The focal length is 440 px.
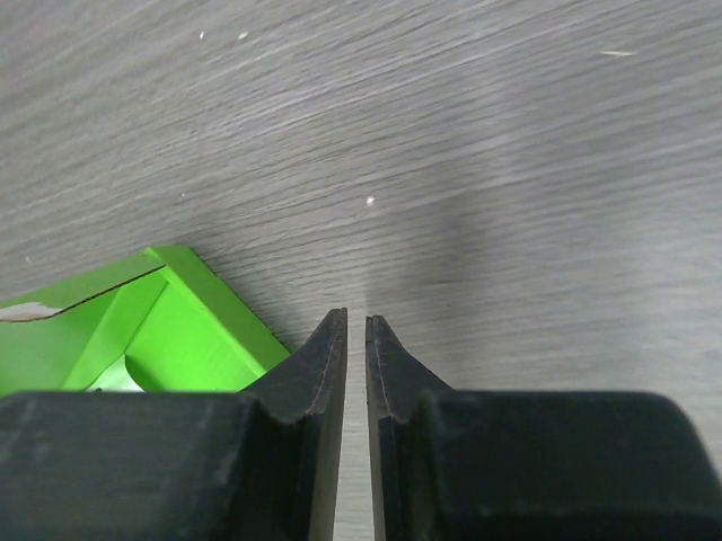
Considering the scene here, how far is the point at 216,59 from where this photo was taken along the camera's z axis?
0.630ft

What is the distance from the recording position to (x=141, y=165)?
0.698 ft

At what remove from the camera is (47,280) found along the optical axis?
24.5 cm

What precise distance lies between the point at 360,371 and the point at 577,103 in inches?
5.00

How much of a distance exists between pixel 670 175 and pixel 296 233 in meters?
0.14

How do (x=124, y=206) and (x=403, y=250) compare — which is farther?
(x=124, y=206)

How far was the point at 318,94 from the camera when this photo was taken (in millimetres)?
177

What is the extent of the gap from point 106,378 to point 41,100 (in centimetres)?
15.1

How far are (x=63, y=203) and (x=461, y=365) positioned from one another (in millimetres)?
221

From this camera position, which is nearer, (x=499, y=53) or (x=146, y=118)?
(x=499, y=53)

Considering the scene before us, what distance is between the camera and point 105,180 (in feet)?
0.73

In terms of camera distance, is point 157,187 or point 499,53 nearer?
point 499,53

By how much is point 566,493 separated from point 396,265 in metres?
0.14

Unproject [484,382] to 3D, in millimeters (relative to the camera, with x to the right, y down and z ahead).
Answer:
(46, 42, 166)

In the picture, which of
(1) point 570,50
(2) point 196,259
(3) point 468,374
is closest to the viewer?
(1) point 570,50

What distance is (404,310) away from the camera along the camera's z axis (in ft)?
0.57

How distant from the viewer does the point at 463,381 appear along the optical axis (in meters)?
0.17

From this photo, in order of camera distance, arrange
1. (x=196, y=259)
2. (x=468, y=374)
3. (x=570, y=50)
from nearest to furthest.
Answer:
1. (x=570, y=50)
2. (x=468, y=374)
3. (x=196, y=259)

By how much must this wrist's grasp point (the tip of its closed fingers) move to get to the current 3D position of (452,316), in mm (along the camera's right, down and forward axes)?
(37, -1, 18)

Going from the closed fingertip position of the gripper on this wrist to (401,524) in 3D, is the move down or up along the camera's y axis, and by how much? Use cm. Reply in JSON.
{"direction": "down", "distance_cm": 2.0}

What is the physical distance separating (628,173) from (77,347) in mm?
242

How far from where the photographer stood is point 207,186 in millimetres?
200

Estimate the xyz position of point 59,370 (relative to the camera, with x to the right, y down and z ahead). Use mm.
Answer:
(-148, 49, 213)

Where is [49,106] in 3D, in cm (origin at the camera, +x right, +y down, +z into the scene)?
(-16.5, -8.6, 23.0)

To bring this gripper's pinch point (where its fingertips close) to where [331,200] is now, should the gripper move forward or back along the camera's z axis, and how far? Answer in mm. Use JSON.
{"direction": "forward", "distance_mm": 30}

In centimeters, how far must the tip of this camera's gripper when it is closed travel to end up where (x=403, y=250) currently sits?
3.8

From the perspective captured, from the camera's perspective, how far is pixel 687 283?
0.458 feet
